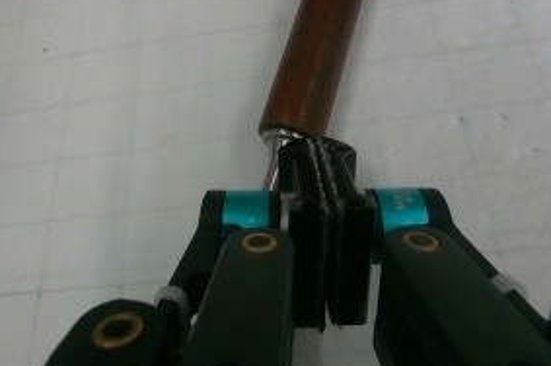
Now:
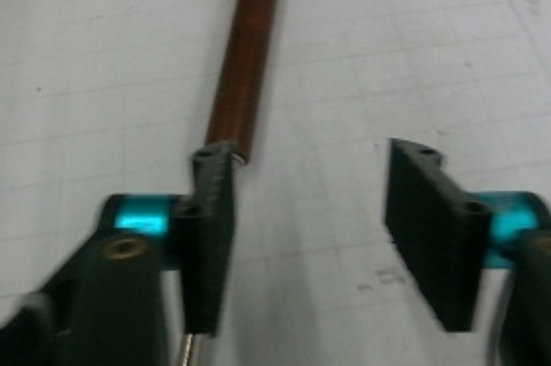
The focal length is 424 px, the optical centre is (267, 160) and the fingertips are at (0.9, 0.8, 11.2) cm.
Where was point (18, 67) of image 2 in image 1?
[25, 25]
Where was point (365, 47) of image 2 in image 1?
out of view
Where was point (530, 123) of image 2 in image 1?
out of view
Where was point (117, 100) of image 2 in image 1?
[131, 61]
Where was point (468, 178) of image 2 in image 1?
out of view
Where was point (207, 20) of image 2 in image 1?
out of view
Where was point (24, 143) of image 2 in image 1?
[23, 112]
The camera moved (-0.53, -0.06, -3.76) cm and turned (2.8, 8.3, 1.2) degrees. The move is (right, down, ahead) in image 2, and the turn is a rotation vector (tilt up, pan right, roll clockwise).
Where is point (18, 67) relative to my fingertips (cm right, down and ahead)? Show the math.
Match in image 1: (25, 25)
Lens distortion: small
Without the rotation = (25, 25) rotated by (-2.8, -8.3, -1.2) degrees = (-63, 41)
Shift in x = -63 − 18 = -81 px
Pixels from centre = -63 − 267 = -330 px
Depth = (focal length × move right − pixels from centre × move ahead) ÷ shift = (424 × (-0.53) − (-330) × (-3.76)) ÷ (-81) = (-224.72 − 1240.8) ÷ (-81) = -1465.52 ÷ (-81) = 18.1 cm
Right of the camera = (x − centre x) × depth ÷ focal length = (18 − 267) × 18.1 ÷ 424 = -10.6 cm
Down from the camera = (y − centre y) × depth ÷ focal length = (67 − 160) × 18.1 ÷ 424 = -4.0 cm
Offset = (right, down, depth) − fingertips = (-10.6, -4.0, 18.1) − (0.9, 0.8, 11.2) = (-11.5, -4.8, 6.9) cm
Would closing now pinch that exact spot? no
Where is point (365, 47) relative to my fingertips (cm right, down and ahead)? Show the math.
Match in image 1: out of view, so can't triangulate
Depth by eye ≈ 18.2 cm
Right of the camera = (x − centre x) × depth ÷ focal length = (365 − 267) × 18.2 ÷ 424 = 4.2 cm
Down from the camera = (y − centre y) × depth ÷ focal length = (47 − 160) × 18.2 ÷ 424 = -4.9 cm
Offset = (right, down, depth) − fingertips = (4.2, -4.9, 18.2) − (0.9, 0.8, 11.2) = (3.3, -5.7, 7.0) cm
Would closing now pinch that exact spot? no
